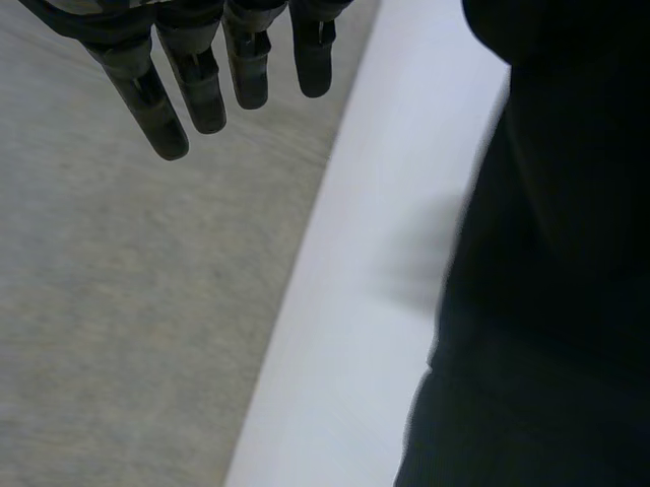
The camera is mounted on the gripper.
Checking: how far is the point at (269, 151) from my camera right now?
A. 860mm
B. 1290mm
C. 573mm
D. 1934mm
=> C
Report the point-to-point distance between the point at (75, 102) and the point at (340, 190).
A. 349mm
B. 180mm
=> A
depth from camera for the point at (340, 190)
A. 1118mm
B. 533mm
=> B
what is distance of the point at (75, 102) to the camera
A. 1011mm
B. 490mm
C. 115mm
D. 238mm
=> B
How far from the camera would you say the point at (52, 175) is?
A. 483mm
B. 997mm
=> A
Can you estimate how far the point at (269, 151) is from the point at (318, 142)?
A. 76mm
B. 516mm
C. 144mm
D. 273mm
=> A
